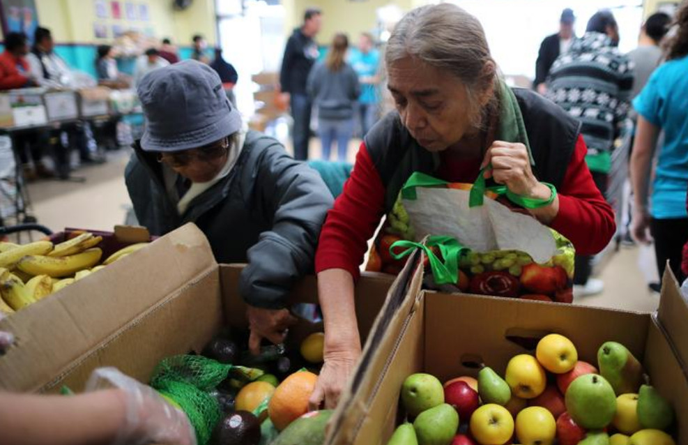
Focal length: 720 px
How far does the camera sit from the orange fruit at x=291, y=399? The depth is 1.20 metres.
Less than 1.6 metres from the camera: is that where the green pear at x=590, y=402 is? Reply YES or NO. YES
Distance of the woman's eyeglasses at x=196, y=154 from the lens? 1.54 metres from the camera.
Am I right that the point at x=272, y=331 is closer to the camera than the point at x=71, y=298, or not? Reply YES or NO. NO
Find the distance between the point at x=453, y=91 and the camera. Approximately 1.27 metres.
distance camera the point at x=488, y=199 That's 1.31 metres.
